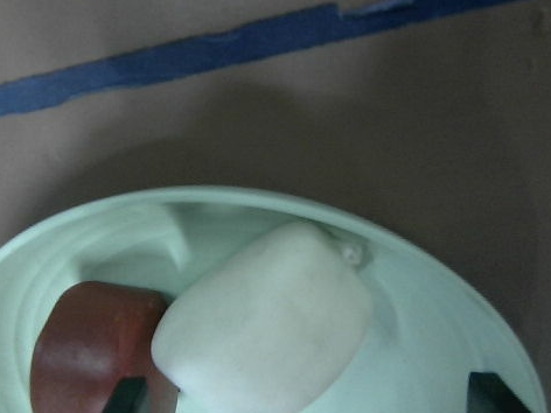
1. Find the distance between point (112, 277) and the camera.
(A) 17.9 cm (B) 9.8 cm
(A)
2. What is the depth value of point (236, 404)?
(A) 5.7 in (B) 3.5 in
(A)
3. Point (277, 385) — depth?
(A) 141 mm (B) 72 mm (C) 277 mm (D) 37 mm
(A)
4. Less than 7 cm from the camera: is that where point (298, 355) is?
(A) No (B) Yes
(A)
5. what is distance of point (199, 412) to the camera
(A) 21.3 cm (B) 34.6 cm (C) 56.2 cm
(A)
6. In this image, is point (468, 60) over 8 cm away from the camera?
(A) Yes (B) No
(A)
